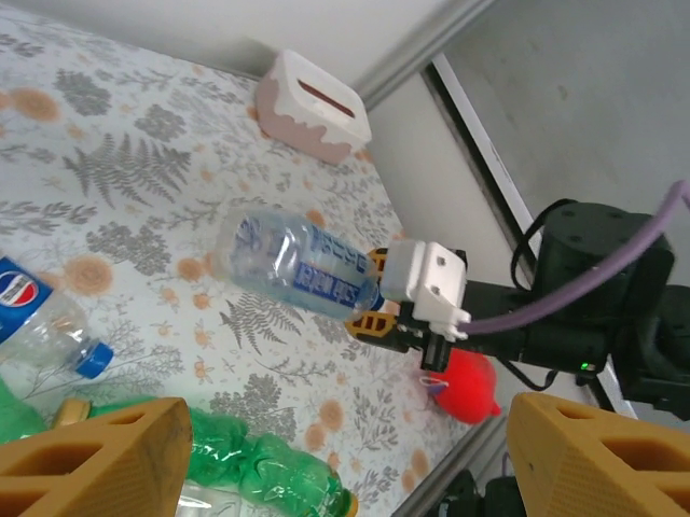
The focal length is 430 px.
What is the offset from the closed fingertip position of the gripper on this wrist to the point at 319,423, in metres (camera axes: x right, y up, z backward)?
(-0.028, -0.170, -0.431)

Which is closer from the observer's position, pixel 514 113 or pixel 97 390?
pixel 97 390

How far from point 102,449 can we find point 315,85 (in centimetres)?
70.9

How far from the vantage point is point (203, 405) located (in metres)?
0.430

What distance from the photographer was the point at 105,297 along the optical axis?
40.7cm

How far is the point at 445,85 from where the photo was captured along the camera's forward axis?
914 millimetres

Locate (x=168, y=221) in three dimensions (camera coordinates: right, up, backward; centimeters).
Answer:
(-20.0, 4.4, -49.4)

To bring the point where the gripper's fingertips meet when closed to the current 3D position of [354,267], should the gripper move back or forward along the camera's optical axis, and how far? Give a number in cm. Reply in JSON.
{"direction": "forward", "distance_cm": 19.3}

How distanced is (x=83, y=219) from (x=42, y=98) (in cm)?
14.5

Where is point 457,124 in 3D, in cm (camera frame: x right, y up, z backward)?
(25.5, 29.3, -92.1)

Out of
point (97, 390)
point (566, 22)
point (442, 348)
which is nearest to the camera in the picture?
point (442, 348)

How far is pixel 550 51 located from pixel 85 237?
82.4cm

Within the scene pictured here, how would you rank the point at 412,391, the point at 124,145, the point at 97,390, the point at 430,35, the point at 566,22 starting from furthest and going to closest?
the point at 430,35 > the point at 566,22 > the point at 412,391 > the point at 124,145 > the point at 97,390

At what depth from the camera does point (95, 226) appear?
430mm

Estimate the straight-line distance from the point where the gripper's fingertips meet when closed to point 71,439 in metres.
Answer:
0.053

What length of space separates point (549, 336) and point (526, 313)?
0.064 metres

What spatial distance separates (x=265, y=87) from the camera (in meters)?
0.684

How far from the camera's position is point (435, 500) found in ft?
1.965

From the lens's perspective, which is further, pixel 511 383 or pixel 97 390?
pixel 511 383

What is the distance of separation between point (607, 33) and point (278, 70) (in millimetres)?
571

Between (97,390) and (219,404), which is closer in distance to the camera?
(97,390)

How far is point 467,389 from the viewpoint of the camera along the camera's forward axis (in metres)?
0.653

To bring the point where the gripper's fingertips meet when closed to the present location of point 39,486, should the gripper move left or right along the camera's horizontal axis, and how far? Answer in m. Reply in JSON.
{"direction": "left", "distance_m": 0.044}

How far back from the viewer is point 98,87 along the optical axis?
0.503 m

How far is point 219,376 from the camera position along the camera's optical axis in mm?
457

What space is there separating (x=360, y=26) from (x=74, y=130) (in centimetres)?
57.1

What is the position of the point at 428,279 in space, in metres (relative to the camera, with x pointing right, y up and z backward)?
(0.055, -0.013, -0.266)
